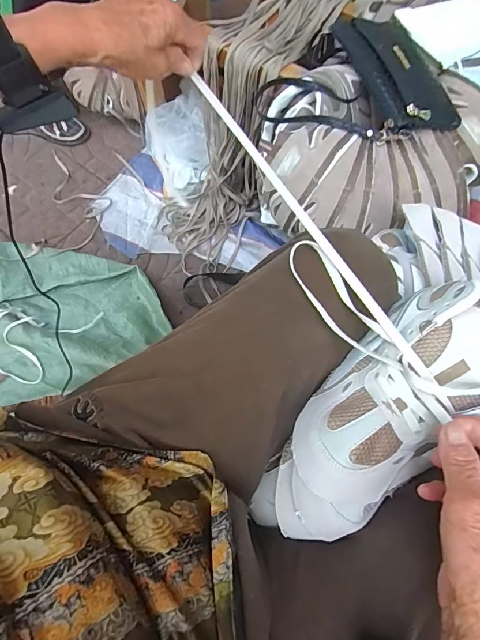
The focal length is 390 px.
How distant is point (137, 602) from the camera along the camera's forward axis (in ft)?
0.823

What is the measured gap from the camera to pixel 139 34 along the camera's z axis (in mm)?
329

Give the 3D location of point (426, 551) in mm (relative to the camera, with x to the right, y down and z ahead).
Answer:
(138, 170, 296)

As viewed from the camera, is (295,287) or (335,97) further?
(335,97)

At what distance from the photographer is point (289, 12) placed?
0.670 metres

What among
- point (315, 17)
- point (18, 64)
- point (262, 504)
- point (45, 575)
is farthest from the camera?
point (315, 17)

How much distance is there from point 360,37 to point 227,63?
0.722 ft

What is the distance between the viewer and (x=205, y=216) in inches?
34.06

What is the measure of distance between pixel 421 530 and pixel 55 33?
479 millimetres

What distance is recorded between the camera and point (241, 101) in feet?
2.263

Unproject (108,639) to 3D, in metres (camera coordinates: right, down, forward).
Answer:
(-0.067, 0.164, 0.211)

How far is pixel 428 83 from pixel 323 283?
0.399m

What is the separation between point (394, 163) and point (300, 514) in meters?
0.473

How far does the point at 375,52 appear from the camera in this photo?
0.548m

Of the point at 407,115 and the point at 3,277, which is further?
the point at 3,277

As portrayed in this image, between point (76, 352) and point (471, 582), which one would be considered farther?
point (76, 352)

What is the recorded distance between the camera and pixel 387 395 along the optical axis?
1.053 ft

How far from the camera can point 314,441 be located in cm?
31.3

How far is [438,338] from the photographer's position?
0.313 m

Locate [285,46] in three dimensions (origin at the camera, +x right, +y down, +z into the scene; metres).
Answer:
(0.079, -0.471, 0.653)

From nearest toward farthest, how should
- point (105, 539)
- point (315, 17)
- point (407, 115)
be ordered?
point (105, 539), point (407, 115), point (315, 17)

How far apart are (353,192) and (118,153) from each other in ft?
2.248

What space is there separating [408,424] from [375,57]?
522 mm
